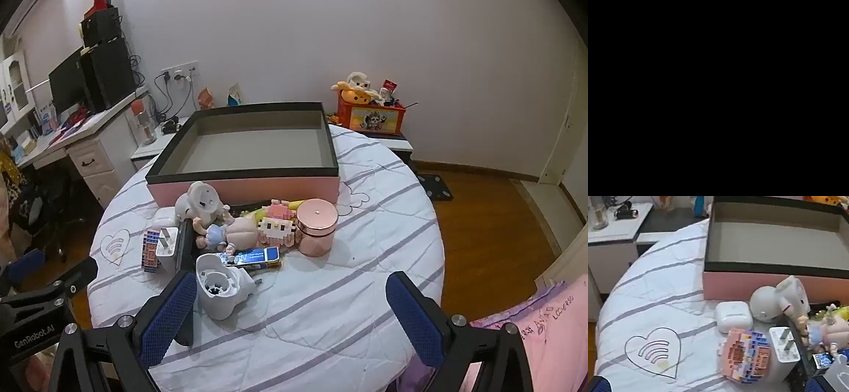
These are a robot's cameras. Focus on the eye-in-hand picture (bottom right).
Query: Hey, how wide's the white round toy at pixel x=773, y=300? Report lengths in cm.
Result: ~3.7 cm
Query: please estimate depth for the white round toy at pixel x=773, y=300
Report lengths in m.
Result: ~0.257 m
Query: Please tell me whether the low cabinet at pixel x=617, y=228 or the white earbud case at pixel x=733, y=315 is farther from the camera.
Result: The low cabinet
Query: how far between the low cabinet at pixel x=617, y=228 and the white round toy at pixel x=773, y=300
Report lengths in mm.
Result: ~1006 mm
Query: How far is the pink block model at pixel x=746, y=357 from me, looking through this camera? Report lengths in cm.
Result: ~20.9 cm
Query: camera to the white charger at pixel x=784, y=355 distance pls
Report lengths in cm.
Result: ~20.0 cm
